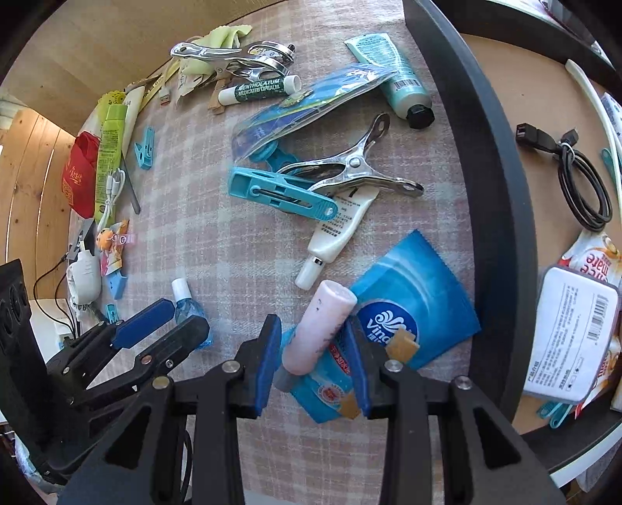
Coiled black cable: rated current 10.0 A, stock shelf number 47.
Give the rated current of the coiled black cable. 10.0 A
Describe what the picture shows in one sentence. Black gripper fingers with blue pads reach over a plaid cloth scattered with small items such as tubes, clips, clothespins and a blue packet, with a coiled black cable and a white-labelled box off to the right.
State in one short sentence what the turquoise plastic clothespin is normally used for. It is used to hang laundry on a line.
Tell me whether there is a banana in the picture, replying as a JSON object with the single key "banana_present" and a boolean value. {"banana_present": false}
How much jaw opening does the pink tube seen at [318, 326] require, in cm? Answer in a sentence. To fit around the pink tube seen at [318, 326], the fingers should spread 1.8 centimetres.
